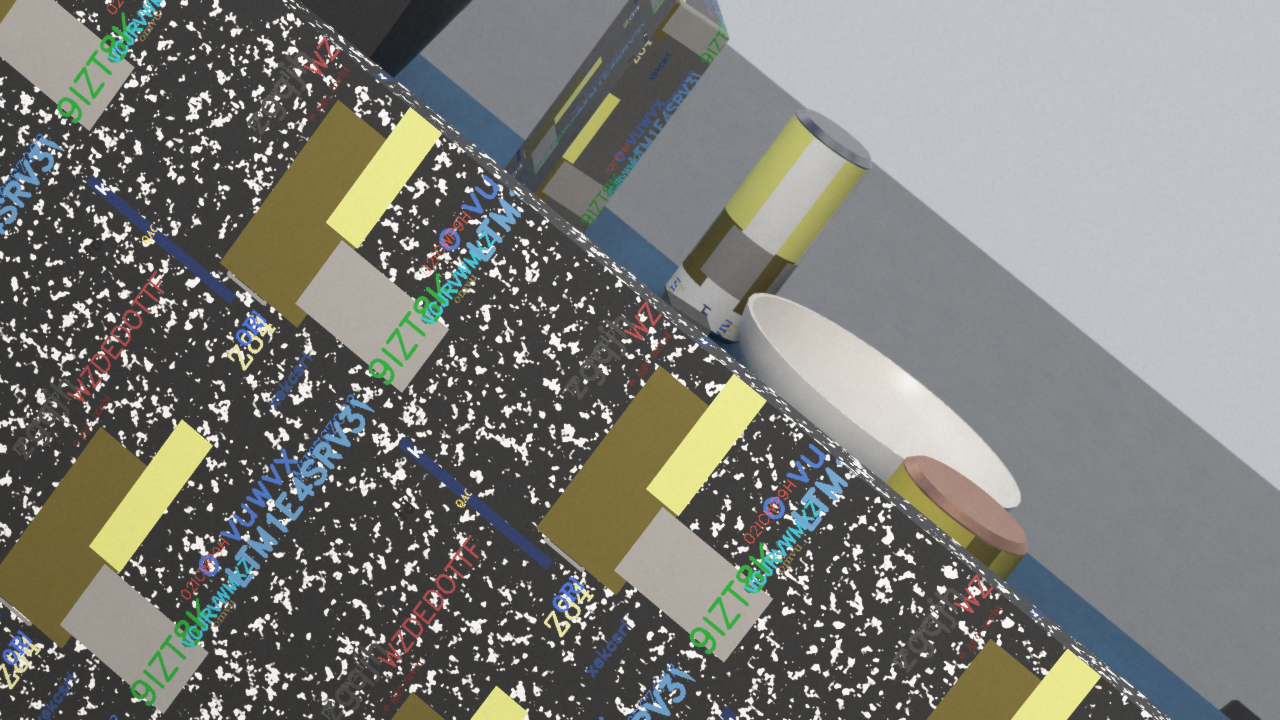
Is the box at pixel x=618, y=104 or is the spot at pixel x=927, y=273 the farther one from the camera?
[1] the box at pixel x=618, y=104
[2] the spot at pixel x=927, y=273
2
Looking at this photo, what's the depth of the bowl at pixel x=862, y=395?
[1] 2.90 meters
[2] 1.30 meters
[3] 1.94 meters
1
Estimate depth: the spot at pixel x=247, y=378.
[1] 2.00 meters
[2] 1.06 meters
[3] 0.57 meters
1
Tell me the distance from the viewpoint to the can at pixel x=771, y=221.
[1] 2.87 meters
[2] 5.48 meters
1
